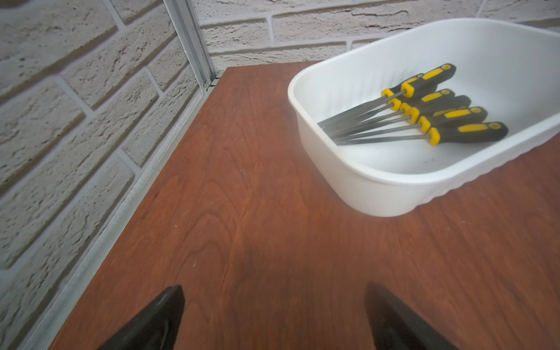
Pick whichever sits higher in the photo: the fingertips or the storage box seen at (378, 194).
the storage box seen at (378, 194)
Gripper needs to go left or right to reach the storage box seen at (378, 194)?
right
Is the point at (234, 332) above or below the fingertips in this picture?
below
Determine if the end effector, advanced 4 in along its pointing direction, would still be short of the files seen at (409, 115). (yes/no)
yes
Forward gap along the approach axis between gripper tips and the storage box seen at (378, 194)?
2.5 in
